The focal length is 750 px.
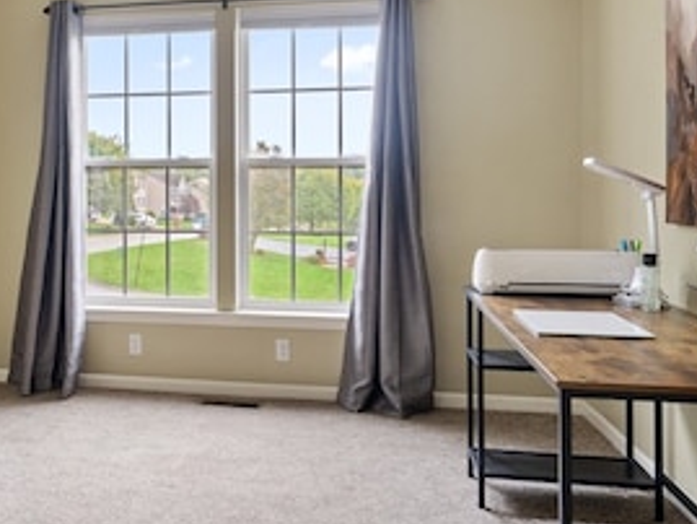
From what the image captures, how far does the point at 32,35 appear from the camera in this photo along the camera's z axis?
3868 mm

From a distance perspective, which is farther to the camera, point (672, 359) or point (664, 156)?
point (664, 156)

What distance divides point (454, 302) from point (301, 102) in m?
1.30

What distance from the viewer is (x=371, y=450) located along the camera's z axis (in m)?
3.36

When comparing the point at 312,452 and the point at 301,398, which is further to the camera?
the point at 301,398

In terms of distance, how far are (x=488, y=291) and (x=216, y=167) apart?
170cm

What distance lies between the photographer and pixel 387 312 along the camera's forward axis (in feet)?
12.6

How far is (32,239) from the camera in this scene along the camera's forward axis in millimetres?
3797

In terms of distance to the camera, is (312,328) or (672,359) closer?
(672,359)

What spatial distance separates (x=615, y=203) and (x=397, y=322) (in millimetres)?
1106

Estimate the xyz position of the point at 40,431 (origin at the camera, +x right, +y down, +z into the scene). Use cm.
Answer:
(-141, 78, 331)

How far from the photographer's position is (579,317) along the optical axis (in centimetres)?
243

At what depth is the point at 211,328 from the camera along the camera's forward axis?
404cm

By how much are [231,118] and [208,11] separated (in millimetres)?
593

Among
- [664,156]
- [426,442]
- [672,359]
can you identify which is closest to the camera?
[672,359]

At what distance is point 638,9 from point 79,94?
265cm

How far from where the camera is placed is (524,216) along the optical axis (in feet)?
13.1

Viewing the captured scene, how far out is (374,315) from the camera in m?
3.87

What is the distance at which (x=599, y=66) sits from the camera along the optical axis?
368cm

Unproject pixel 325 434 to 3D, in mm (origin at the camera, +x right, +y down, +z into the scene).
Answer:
(-133, 762, 3520)

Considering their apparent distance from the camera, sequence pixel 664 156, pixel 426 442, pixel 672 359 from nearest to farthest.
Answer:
1. pixel 672 359
2. pixel 664 156
3. pixel 426 442

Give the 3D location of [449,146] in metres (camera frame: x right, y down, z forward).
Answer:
(0.48, -0.60, 3.95)

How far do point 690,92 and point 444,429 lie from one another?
5.93 ft
